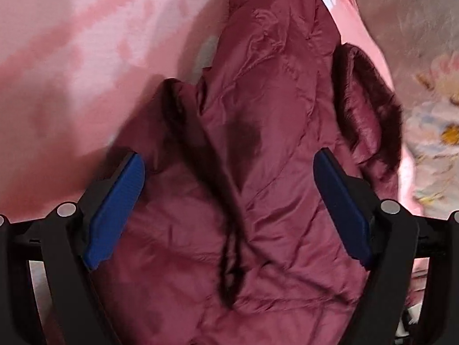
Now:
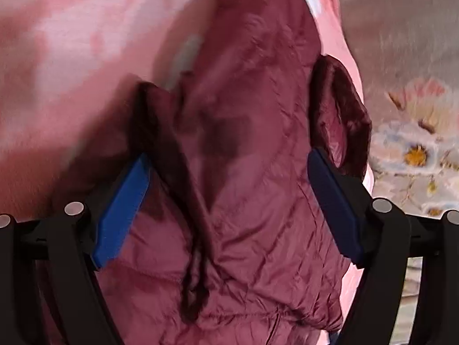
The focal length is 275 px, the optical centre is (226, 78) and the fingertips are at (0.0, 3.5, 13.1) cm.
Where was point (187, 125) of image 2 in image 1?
[211, 114]
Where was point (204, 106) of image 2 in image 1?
[225, 95]
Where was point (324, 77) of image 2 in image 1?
[346, 65]
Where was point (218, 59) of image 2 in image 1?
[233, 52]
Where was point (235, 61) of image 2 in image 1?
[249, 52]
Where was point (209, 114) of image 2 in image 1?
[231, 102]
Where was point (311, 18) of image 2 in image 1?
[325, 9]
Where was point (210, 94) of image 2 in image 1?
[229, 84]
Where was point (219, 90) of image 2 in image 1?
[237, 79]
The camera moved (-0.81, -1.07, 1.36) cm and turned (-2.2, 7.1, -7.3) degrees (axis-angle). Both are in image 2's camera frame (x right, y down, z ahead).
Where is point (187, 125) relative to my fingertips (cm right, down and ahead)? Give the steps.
Same point in image 1: (211, 114)
Lens distortion: small
With the camera's turn undone = (211, 114) rotated by (2.2, -7.1, 7.3) degrees = (173, 99)
Shift in y = 99 - 125 = -26 px
Pixels from centre = 99 - 78 = 21 px
Depth = (focal length * move down - pixels from centre * move ahead) / shift = (275 * (-1.07) - 21 * 1.36) / (-26) = (-294.25 - 28.56) / (-26) = -322.81 / (-26) = 12.4 cm
Right of the camera = (x - centre x) * depth / focal length = (187 - 226) * 12.4 / 275 = -1.8 cm
Down from the camera = (y - centre y) * depth / focal length = (125 - 78) * 12.4 / 275 = 2.1 cm
Offset = (right, down, depth) - fingertips = (-1.8, 2.1, 12.4) - (0.0, 3.5, 13.1) = (-1.8, -1.4, -0.7) cm
Would the fingertips close on that exact spot? maybe
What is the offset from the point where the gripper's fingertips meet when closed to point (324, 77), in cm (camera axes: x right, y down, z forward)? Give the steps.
Same point in image 1: (346, 65)
Lens distortion: too large to triangulate
Depth ~ 29.5 cm
Right of the camera ~ 11.0 cm
Down from the camera ~ -0.1 cm
Offset = (right, down, depth) - fingertips = (11.0, -0.1, 29.5) - (0.0, 3.5, 13.1) = (11.0, -3.6, 16.4) cm
Would the fingertips close on that exact spot? no
